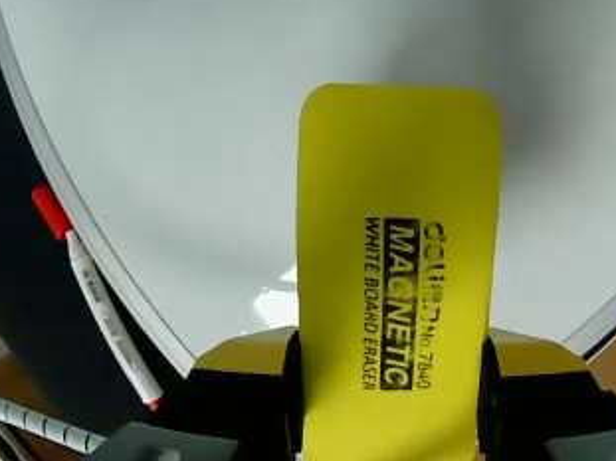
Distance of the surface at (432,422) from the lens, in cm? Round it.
9 centimetres
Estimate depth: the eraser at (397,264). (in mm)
91 millimetres
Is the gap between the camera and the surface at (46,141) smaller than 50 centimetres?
yes
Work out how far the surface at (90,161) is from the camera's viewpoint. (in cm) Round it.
22 centimetres
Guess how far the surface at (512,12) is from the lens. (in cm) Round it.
16 centimetres
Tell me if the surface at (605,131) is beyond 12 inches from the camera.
no
